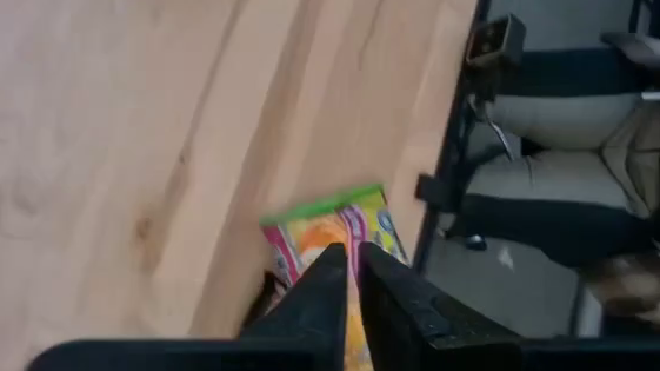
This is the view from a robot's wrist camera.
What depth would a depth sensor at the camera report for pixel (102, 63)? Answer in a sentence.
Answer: I'd say 255 millimeters.
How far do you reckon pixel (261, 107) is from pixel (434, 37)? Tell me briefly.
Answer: 204 millimeters or so.
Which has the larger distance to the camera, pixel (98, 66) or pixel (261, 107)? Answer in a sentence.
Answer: My answer is pixel (261, 107).
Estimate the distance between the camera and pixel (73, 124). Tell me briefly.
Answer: 246 millimeters from the camera.
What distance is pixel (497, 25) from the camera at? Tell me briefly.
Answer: 382 millimeters.
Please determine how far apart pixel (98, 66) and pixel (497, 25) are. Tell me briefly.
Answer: About 356 millimeters.
